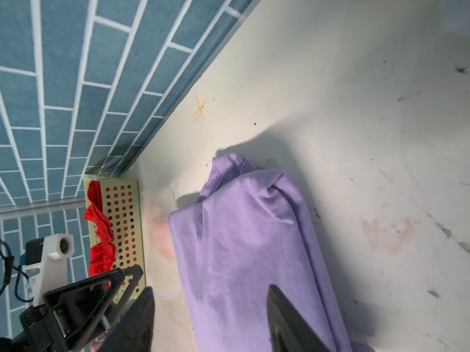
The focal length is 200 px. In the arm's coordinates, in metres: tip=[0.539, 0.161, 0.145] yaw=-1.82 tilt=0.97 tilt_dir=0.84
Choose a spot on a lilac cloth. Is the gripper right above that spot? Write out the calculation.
Lilac cloth: pixel (245, 243)
Where the gripper would land: (310, 242)
Offset right in the image ≈ -0.053 m
Offset up in the image ≈ -0.014 m
Image right, in the arm's axes = (cos(yaw), sin(yaw)) = (cos(-1.82), sin(-1.82)) = (-0.247, -0.969)
Image up, in the arm's axes = (-sin(yaw), cos(yaw)) = (0.969, -0.247)
Move = offset right × image right + offset up × image up = -0.053 × (-0.247, -0.969) + (-0.014) × (0.969, -0.247) = (0.000, 0.055) m
New position = tip + move = (0.539, 0.161) + (0.000, 0.055) = (0.539, 0.216) m
Length of the move = √(0.000² + 0.055²) = 0.055 m
Lined up (within 0.02 m)? 0.055 ≥ 0.02, so no
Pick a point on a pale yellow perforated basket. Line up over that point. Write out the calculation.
Pale yellow perforated basket: pixel (119, 189)
Where the gripper would land: (310, 242)
Offset right in the image ≈ -0.400 m
Offset up in the image ≈ 0.003 m
Image right, in the arm's axes = (cos(yaw), sin(yaw)) = (cos(-1.82), sin(-1.82)) = (-0.247, -0.969)
Image up, in the arm's axes = (-sin(yaw), cos(yaw)) = (0.969, -0.247)
Move = offset right × image right + offset up × image up = -0.400 × (-0.247, -0.969) + 0.003 × (0.969, -0.247) = (0.102, 0.387) m
New position = tip + move = (0.539, 0.161) + (0.102, 0.387) = (0.641, 0.548) m
Length of the move = √(0.102² + 0.387²) = 0.400 m
Lined up already (within 0.02 m)? 0.400 ≥ 0.02, so no
